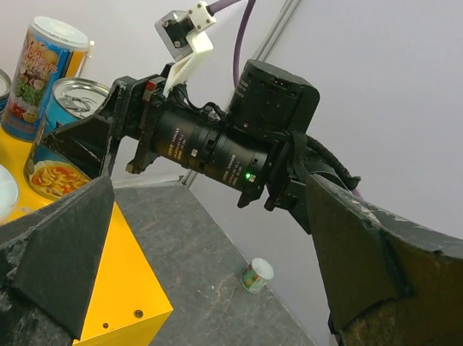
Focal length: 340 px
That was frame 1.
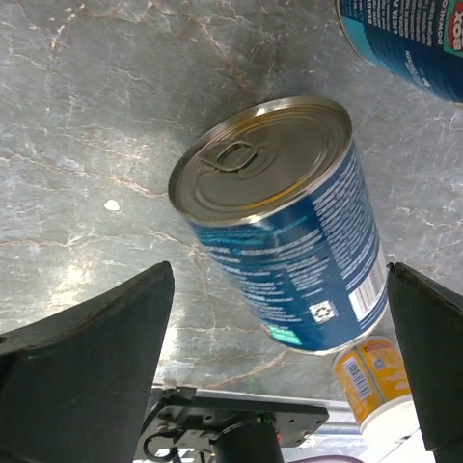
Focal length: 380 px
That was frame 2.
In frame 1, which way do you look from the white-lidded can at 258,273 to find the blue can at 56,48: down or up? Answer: Up.
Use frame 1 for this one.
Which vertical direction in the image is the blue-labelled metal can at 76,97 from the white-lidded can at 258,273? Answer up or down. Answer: Up.
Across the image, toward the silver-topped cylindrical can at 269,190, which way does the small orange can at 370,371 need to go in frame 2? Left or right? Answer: Left.
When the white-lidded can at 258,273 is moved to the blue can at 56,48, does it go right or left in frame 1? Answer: Left.
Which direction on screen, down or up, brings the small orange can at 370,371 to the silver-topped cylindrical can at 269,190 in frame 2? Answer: Up.
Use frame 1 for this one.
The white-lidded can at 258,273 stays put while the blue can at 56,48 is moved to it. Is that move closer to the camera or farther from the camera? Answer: Farther.
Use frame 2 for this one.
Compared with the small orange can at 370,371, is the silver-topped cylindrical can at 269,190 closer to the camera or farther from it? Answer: Closer.
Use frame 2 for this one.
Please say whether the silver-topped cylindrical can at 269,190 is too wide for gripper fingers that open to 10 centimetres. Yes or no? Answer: No.
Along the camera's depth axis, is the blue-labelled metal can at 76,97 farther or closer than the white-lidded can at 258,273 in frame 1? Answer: Closer.
